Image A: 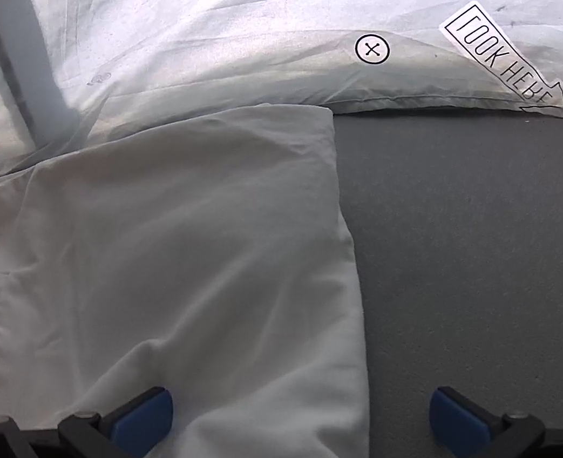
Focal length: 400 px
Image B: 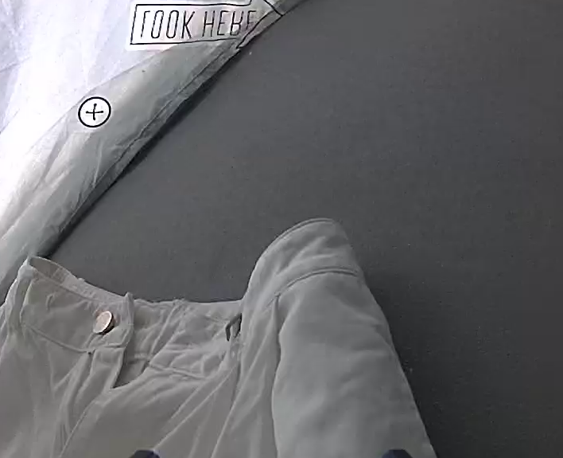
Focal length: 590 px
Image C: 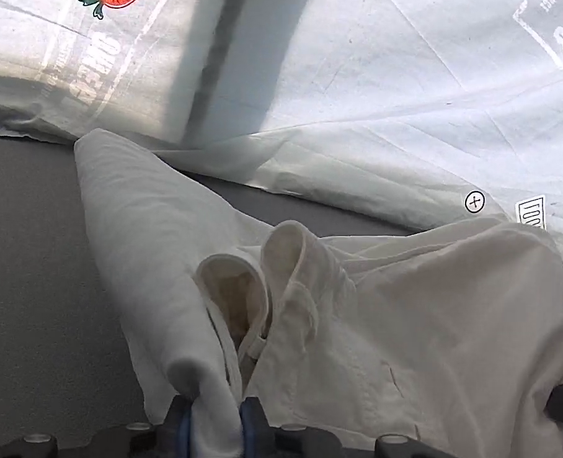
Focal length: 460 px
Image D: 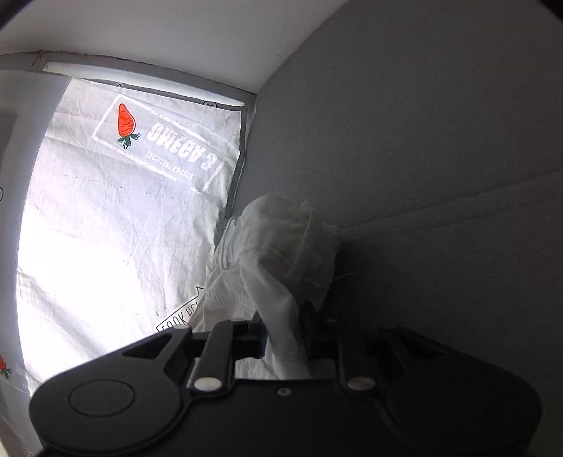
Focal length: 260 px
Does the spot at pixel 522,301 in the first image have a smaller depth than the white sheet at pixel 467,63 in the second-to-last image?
Yep
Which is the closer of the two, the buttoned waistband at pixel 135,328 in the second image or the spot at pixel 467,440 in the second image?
The spot at pixel 467,440 in the second image
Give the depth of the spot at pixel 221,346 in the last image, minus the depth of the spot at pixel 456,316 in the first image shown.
-97 mm
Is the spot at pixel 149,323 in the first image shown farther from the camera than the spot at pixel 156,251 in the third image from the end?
Nope
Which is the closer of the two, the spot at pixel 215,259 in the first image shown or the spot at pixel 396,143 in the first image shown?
The spot at pixel 215,259 in the first image shown
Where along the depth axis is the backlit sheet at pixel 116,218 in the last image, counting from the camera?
355 mm
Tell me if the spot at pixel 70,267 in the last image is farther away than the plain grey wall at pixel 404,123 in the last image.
Yep
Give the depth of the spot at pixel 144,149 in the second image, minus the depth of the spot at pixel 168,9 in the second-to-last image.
158 mm
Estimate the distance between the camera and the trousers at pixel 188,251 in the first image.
145 mm
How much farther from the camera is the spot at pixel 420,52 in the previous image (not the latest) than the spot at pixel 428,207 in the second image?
92 mm
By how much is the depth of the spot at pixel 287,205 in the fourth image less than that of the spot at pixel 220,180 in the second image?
272 mm
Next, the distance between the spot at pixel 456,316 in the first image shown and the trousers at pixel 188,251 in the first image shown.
122 mm
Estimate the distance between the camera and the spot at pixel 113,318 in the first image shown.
138 mm
